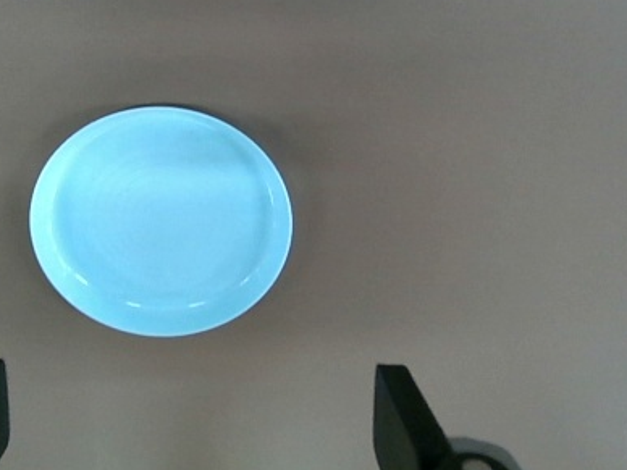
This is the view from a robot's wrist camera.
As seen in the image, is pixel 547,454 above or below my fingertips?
below
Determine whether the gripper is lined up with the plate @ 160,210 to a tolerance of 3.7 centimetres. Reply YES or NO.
NO
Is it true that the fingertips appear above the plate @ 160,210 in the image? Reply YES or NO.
NO
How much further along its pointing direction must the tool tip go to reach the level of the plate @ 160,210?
29.9 centimetres
